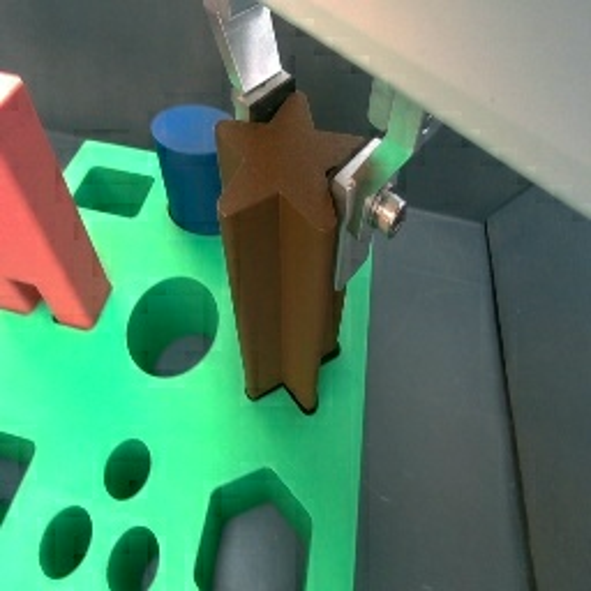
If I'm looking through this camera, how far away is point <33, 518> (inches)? ~6.3 in
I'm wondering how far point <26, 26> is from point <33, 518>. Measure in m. ~0.333 m
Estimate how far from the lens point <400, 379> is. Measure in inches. ~10.0 in
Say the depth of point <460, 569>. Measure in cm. ~20.1 cm
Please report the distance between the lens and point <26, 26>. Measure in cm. ~32.7 cm
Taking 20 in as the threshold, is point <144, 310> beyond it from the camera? No
